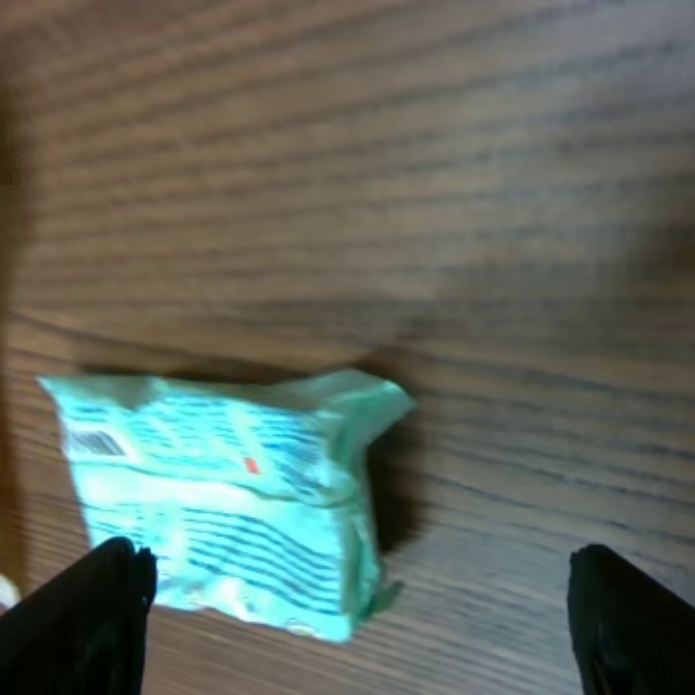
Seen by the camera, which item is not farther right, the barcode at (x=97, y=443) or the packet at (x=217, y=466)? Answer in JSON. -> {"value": "the barcode"}
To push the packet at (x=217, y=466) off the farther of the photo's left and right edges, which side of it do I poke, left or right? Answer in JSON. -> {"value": "left"}
